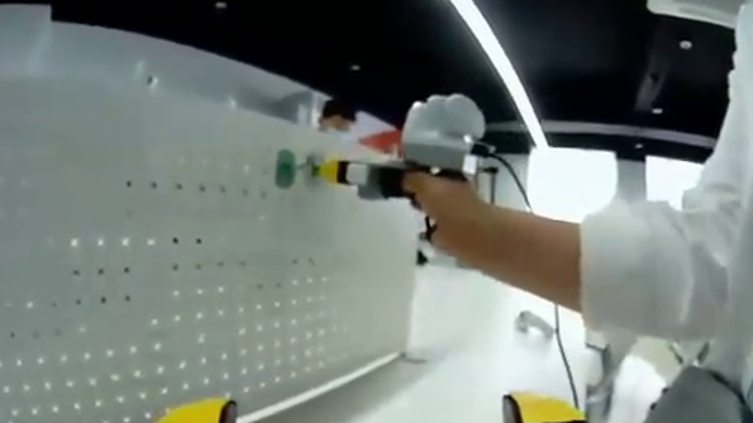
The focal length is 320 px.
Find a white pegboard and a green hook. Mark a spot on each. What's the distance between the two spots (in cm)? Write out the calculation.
White pegboard: at (166, 276), depth ≈ 26.4 cm
Green hook: at (286, 166), depth ≈ 36.1 cm
Gap in the image plane ≈ 15.8 cm
Depth gap = 36.1 - 26.4 = 9.7 cm
Straight-line distance = √(gap in the image plane² + depth gap²) = √(15.8² + 9.7²) = 18.5 cm
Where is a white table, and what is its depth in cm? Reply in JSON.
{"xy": [450, 380], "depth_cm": 51.4}
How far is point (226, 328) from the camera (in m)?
0.322
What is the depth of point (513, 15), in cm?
202.6
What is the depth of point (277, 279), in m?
0.371
